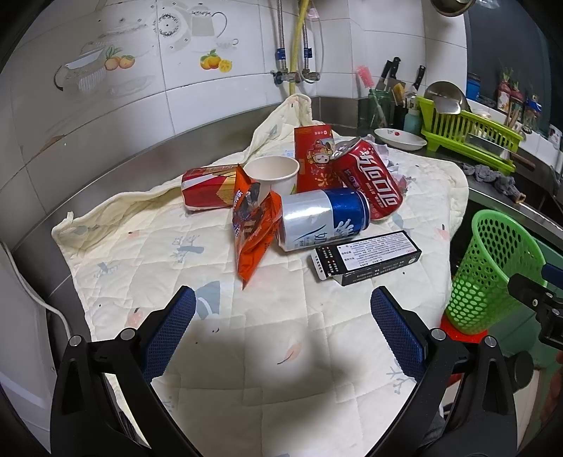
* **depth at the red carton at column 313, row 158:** 29cm
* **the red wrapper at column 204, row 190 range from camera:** 32cm
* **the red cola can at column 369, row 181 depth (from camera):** 26cm
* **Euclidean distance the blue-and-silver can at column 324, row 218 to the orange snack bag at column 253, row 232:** 8cm
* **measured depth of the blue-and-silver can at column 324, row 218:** 24cm
